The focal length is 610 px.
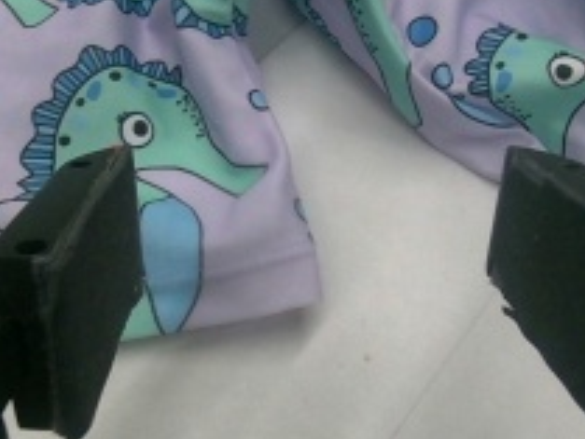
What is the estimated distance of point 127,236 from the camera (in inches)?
4.05

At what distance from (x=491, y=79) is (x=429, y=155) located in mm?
27

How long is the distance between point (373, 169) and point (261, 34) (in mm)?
53

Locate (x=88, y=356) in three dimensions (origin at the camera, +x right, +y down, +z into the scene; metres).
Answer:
(-0.029, 0.020, 0.085)

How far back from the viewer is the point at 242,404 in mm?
142

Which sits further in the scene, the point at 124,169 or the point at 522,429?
the point at 522,429

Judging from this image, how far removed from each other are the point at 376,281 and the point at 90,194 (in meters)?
0.089

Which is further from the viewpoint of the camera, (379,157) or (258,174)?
(379,157)

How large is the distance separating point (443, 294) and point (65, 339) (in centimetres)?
10.9

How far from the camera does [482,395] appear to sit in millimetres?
151

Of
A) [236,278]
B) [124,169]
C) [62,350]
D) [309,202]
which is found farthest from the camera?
[309,202]

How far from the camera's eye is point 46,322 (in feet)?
0.242

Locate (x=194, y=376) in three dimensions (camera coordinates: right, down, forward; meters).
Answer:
(-0.023, 0.037, 0.143)

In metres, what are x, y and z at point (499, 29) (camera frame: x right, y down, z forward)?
(0.058, -0.053, 0.175)

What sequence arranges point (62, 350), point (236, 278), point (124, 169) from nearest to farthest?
point (62, 350) < point (124, 169) < point (236, 278)

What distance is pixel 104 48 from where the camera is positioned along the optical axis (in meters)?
0.167

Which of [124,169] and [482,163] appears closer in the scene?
[124,169]

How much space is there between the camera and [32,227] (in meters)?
0.080

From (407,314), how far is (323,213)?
3.5cm

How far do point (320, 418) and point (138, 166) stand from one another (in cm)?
7.9

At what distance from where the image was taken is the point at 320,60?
184mm

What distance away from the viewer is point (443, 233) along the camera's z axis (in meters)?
0.168

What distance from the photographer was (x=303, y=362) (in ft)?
0.486
